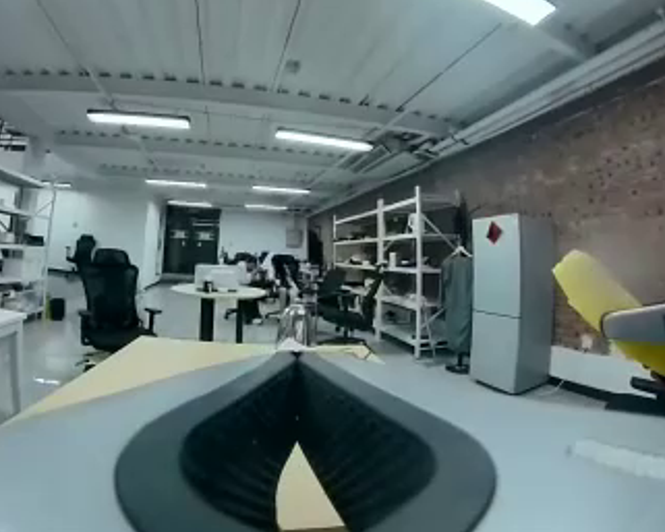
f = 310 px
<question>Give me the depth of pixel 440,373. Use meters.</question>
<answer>about 3.099 m</answer>
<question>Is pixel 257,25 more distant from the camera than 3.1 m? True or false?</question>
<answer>false</answer>
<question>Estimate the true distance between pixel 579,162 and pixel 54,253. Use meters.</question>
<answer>about 7.401 m</answer>
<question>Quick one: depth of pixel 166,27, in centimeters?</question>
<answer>about 172.8 cm</answer>
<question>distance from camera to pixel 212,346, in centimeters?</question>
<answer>about 126.2 cm</answer>
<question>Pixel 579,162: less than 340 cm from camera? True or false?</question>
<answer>true</answer>
